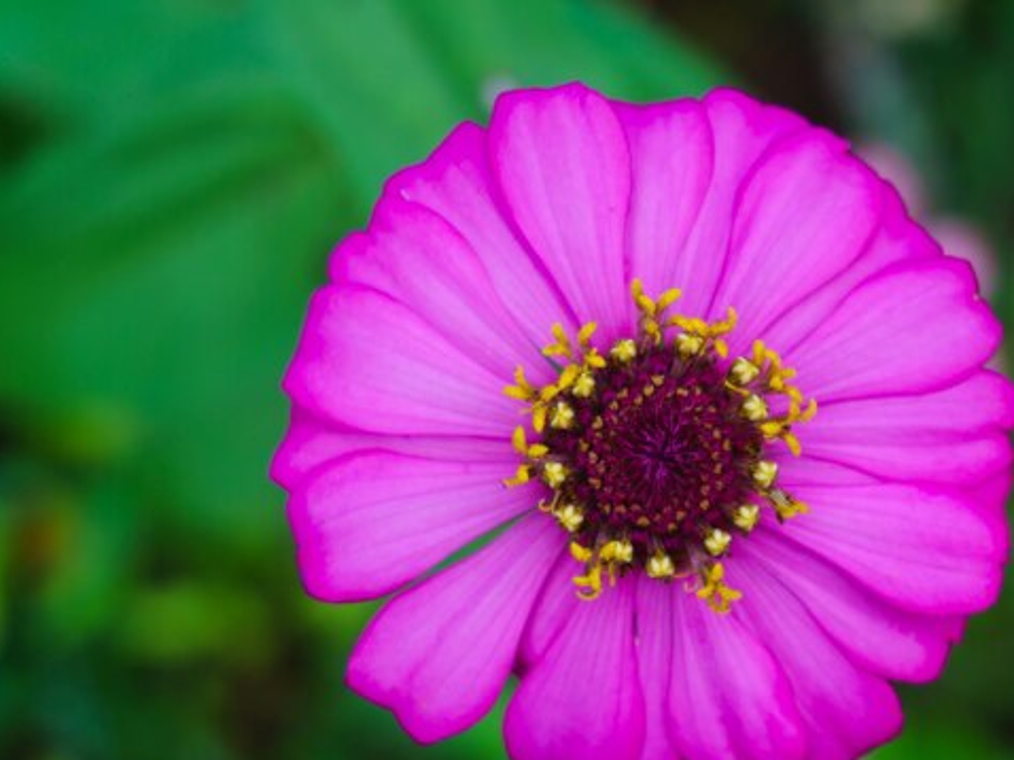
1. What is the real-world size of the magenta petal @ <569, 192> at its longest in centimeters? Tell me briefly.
2 cm or so.
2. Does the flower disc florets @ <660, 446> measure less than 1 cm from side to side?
No
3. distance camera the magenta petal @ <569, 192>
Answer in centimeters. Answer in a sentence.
It's 18 cm away.
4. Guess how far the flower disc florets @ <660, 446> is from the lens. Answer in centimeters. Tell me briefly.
Somewhere near 19 cm.
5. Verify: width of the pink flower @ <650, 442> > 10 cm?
No
